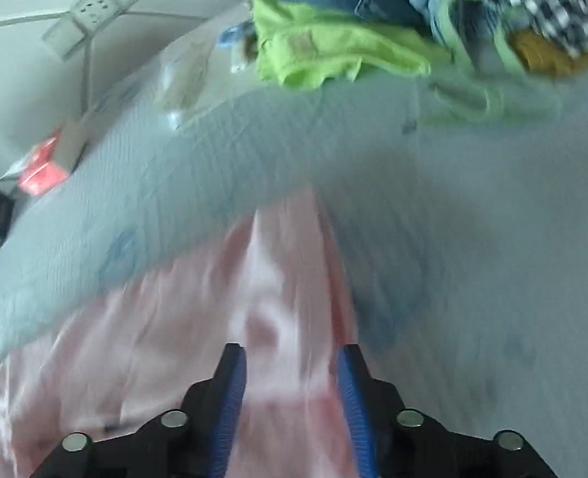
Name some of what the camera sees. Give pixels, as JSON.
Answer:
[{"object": "pink garment", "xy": [167, 352]}]

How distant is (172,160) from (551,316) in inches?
13.13

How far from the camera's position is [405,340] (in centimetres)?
16.7

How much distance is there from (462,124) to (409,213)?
0.083 meters

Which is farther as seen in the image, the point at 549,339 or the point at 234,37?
the point at 234,37

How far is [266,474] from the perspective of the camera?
0.152m

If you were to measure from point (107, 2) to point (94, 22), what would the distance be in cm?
5.0

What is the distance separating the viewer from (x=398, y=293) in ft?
0.588

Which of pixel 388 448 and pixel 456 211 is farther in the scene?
pixel 456 211

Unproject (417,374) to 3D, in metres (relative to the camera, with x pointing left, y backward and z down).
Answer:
(-0.064, -0.157, 0.069)

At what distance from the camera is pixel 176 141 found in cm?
32.8

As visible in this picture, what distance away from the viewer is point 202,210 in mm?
267

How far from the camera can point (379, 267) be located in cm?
19.1

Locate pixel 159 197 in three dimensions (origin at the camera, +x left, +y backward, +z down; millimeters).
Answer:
(125, -298, -40)

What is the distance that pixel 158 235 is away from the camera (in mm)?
277

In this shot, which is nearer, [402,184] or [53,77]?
[402,184]

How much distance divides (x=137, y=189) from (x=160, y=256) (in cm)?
10.1

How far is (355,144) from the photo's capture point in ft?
0.773
